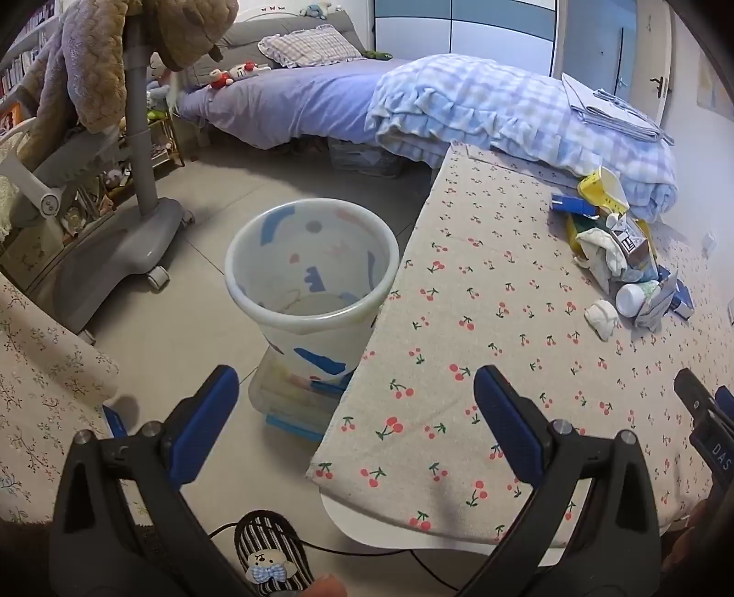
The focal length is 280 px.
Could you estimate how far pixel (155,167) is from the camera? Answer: Pixel (155,167) appears at a camera distance of 1.151 m.
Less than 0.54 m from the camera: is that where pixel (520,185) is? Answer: Yes.
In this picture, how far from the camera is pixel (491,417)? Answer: Relative to the camera, pixel (491,417) sits at a depth of 0.088 m.
